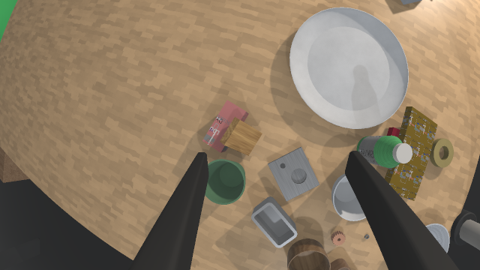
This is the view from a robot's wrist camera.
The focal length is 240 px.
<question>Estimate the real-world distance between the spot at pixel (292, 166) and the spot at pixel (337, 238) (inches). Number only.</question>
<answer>7.2</answer>
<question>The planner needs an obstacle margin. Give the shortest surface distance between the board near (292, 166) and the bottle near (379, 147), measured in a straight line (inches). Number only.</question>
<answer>3.9</answer>
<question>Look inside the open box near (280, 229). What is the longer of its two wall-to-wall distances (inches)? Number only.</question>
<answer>3.1</answer>
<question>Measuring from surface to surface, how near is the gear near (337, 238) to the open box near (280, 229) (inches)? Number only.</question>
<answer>3.3</answer>
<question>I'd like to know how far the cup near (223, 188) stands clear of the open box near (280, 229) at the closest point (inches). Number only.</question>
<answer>1.9</answer>
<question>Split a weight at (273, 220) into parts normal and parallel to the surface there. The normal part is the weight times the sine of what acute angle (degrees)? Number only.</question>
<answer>90</answer>
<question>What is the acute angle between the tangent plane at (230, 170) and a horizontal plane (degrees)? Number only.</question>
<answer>0</answer>
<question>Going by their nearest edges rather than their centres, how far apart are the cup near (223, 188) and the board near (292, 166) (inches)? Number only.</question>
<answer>1.9</answer>
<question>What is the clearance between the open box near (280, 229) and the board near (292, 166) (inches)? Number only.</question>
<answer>0.7</answer>
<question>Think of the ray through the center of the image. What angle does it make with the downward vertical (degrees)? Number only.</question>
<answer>9</answer>
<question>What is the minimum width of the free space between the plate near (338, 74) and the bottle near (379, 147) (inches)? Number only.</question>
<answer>0.7</answer>
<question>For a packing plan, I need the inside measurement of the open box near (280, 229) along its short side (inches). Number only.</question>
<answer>1.6</answer>
